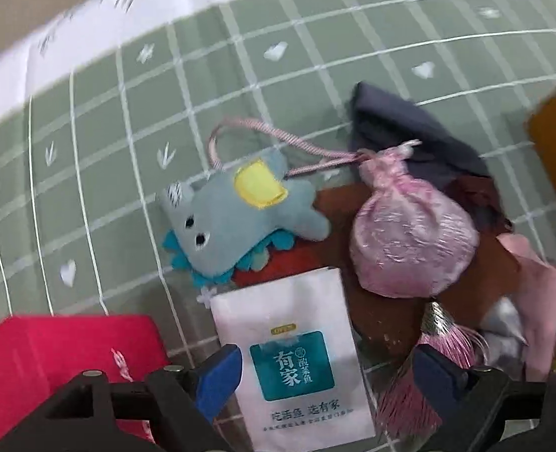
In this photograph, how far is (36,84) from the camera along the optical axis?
0.275 metres

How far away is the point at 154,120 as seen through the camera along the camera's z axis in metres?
0.249

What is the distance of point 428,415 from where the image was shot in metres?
0.178

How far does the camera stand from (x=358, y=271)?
185mm

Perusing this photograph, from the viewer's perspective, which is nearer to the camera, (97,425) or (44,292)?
(97,425)

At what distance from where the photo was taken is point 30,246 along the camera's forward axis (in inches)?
9.47

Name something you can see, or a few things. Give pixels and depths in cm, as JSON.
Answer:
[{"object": "green checked cloth", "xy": [90, 127], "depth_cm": 25.5}, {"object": "white tissue pack", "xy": [293, 361], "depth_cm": 17.9}]

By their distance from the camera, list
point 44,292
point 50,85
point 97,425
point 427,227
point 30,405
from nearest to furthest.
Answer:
1. point 97,425
2. point 30,405
3. point 427,227
4. point 44,292
5. point 50,85

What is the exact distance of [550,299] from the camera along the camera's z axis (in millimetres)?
141

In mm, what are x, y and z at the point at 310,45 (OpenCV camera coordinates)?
(20, -133, 249)

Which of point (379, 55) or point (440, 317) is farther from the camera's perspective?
point (379, 55)

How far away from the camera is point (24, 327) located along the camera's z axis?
0.105 meters

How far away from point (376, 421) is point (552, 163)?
0.696 ft

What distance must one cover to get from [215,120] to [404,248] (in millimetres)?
152

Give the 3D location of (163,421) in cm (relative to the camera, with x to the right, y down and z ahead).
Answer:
(-2.7, 4.2, 7.2)

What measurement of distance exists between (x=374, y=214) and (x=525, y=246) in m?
0.094

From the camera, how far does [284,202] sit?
0.623 feet

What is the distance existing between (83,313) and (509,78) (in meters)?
0.354
